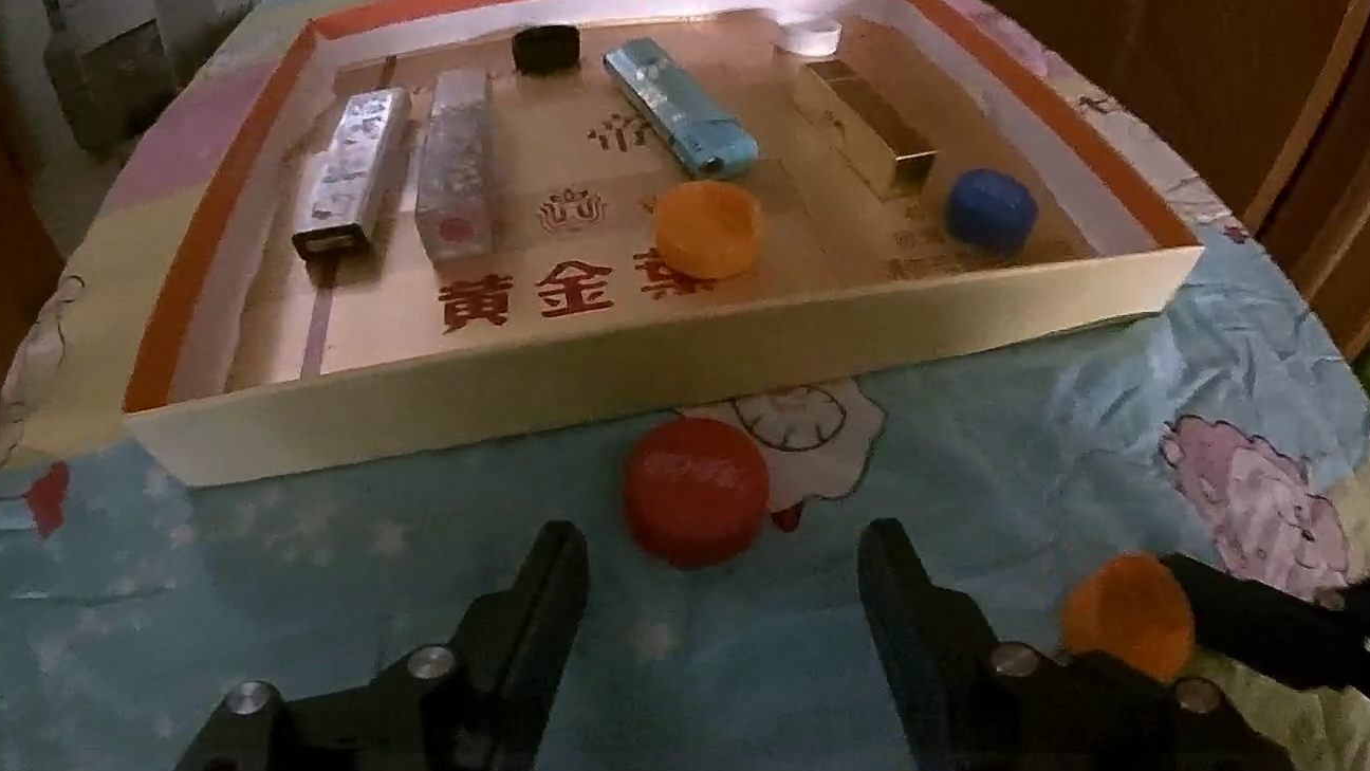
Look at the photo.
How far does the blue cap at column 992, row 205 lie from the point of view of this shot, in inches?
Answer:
7.5
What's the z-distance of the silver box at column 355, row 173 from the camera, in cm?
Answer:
17.6
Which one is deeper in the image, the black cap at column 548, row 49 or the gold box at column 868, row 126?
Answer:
black cap
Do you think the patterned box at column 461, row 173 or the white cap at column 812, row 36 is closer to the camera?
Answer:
patterned box
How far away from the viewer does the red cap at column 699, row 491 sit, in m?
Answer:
0.126
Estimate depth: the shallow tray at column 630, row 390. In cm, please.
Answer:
13.8
